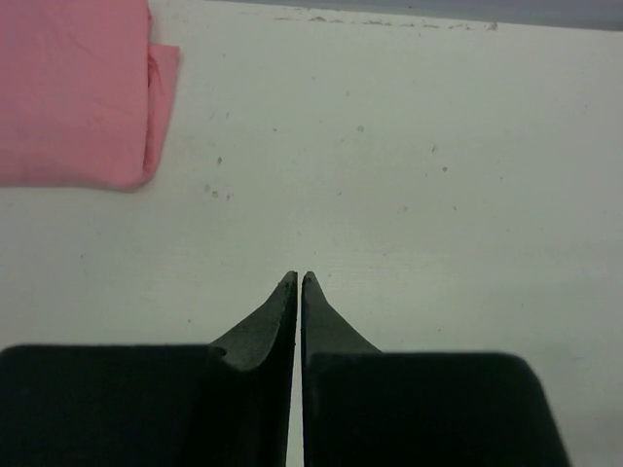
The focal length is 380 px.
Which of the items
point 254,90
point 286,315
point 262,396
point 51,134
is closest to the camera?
point 262,396

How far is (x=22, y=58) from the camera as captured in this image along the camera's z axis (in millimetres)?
385

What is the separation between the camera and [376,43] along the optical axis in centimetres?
46.6

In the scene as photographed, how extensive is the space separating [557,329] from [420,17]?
1.359 feet

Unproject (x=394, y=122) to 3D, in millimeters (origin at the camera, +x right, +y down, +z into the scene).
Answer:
(91, -135, 447)

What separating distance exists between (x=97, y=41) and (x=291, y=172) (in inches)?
9.71

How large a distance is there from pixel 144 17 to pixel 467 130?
38.5cm

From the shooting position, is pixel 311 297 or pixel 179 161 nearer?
pixel 311 297

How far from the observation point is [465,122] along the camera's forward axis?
1.506ft

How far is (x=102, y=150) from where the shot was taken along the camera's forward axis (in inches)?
14.68

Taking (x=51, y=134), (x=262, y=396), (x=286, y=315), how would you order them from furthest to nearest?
(x=51, y=134) → (x=286, y=315) → (x=262, y=396)

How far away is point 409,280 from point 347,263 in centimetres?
7.0

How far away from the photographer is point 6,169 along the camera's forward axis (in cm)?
37.2

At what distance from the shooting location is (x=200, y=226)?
39.3 cm

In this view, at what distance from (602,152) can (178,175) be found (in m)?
0.515

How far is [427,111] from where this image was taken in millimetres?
455

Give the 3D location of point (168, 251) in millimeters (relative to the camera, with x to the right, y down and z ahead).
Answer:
(-151, 15, 384)

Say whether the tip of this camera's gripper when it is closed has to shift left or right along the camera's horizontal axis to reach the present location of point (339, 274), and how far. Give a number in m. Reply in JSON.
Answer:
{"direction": "right", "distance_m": 0.031}

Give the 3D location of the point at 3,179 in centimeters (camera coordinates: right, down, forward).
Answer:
(-31.3, -5.7, 37.4)

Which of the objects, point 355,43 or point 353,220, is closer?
point 353,220

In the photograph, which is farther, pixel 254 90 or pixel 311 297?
pixel 254 90

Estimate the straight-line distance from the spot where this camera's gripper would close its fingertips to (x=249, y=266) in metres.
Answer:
0.251

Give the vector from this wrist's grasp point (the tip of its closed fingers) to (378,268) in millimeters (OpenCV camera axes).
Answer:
(73, 9, 259)

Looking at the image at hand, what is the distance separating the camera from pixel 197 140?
1.349 feet

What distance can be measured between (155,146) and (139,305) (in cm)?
16.5

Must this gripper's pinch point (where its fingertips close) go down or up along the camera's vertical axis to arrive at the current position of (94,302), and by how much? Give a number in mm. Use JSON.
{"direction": "down", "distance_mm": 39}

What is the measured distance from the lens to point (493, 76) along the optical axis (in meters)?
0.478
